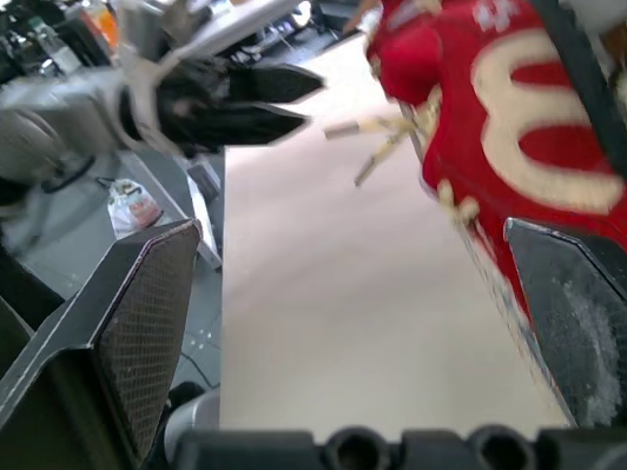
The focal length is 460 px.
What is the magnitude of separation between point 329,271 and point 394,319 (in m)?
0.077

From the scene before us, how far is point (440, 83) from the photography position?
172 mm

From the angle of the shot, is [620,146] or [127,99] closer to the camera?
[620,146]

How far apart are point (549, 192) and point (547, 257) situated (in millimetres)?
74

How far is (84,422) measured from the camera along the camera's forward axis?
0.205 ft

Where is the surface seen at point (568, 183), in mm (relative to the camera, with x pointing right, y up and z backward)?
(82, 17, -145)

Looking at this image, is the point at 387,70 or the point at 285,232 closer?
the point at 387,70

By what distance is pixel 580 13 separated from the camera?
0.595 feet

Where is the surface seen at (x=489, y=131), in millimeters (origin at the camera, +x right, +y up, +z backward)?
(61, 36, -156)

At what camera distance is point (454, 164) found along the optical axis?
16.6cm

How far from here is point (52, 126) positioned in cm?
35.6

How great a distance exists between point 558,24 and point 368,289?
21.5 centimetres

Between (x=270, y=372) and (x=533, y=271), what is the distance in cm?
25.5

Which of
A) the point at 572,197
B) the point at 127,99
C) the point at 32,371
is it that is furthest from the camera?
the point at 127,99

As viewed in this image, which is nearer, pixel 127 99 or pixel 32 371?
pixel 32 371

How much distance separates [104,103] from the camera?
0.342 m

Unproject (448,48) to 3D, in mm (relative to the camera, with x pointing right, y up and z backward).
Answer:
(50, 69, -165)

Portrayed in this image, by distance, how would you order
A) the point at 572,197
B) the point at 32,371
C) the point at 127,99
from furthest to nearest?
the point at 127,99
the point at 572,197
the point at 32,371

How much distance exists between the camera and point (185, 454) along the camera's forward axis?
0.157 feet

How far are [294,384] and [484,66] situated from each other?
0.226 metres

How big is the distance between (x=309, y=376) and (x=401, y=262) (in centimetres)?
10.4

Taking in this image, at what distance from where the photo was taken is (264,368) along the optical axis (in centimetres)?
32.3

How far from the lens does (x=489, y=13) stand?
15.9 centimetres
